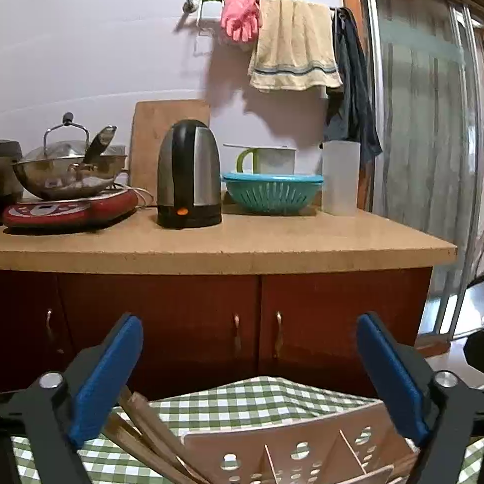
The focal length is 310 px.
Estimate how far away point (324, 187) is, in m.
0.897
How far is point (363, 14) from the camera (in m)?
1.032
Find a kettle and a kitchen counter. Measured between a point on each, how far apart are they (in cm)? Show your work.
Kettle: at (190, 174), depth ~ 61.2 cm
Kitchen counter: at (200, 242), depth ~ 53.3 cm
Gap across the image ~ 14.2 cm
Depth gap = 61.2 - 53.3 = 7.9 cm
Total distance = sqrt(gap across the image**2 + depth gap**2) = sqrt(14.2**2 + 7.9**2) = 16.2 cm
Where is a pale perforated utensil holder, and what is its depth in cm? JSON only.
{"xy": [299, 478], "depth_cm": 21.4}
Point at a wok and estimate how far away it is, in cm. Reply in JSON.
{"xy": [70, 167], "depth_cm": 59.1}
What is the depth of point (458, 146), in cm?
134.8
